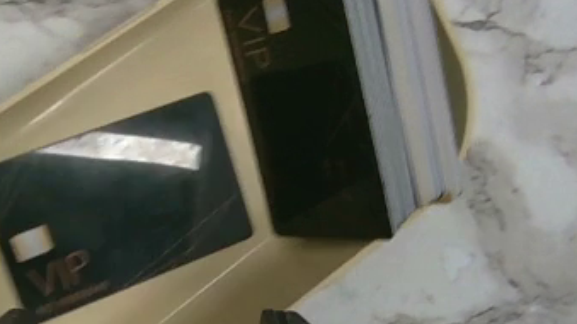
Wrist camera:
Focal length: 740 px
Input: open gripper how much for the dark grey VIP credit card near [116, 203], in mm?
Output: 53
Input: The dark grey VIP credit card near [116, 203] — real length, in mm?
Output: 84
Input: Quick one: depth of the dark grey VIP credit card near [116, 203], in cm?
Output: 25.0
